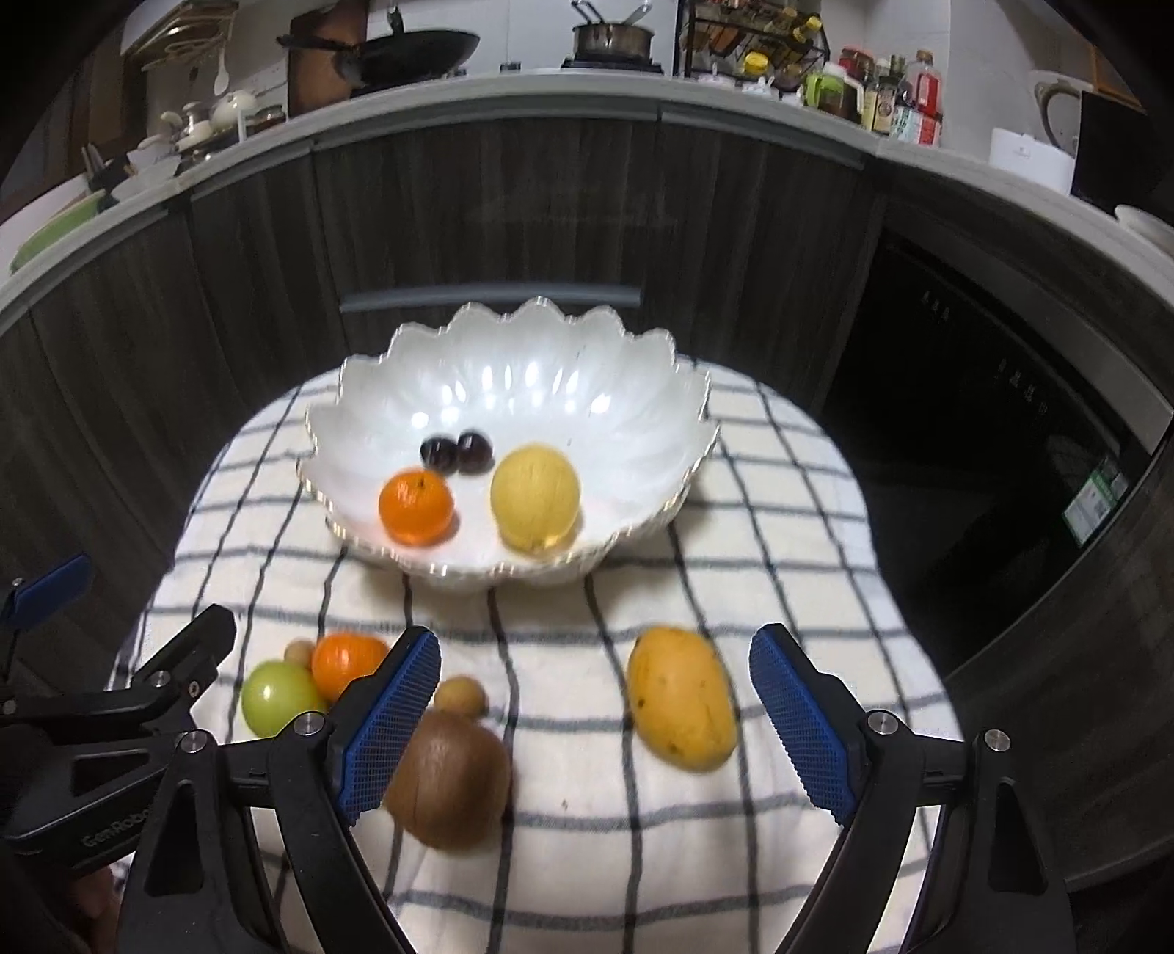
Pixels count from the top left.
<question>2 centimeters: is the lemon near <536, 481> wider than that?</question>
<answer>yep</answer>
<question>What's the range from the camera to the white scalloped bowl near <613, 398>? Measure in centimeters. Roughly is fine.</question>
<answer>37</answer>
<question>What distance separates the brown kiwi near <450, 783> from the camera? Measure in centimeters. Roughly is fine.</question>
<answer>15</answer>
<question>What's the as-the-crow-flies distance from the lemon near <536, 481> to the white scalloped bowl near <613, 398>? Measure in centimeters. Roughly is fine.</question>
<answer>15</answer>
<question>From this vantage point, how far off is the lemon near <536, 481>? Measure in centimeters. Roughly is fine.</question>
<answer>25</answer>
